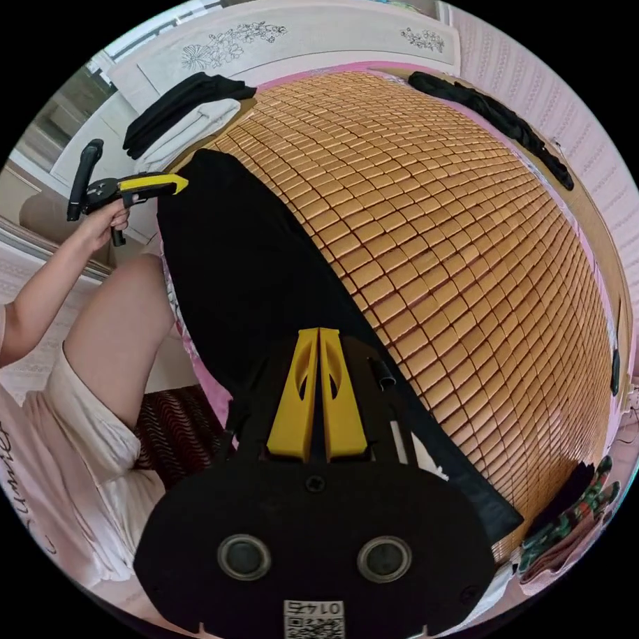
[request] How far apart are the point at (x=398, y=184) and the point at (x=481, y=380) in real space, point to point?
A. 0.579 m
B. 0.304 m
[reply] B
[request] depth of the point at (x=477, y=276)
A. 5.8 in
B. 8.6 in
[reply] B
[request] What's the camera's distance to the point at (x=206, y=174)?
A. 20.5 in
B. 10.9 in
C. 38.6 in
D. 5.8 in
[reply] B
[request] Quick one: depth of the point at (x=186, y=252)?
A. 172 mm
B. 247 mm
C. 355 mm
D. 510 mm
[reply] B
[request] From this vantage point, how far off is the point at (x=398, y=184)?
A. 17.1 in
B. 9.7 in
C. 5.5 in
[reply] B
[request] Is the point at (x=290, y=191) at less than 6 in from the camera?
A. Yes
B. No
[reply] B
